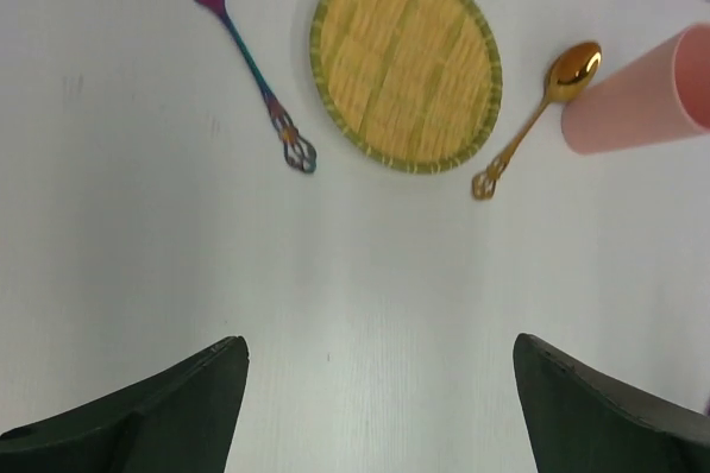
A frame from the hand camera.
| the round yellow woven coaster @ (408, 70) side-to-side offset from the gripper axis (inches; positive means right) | +0.9 |
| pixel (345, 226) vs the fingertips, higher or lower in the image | higher |
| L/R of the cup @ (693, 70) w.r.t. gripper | right |
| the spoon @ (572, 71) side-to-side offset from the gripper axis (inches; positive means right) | +7.4 |
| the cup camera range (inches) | 15.5 |
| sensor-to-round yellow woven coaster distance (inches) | 15.7 |
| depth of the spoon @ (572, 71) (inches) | 17.8 |
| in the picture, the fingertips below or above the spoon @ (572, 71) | below |
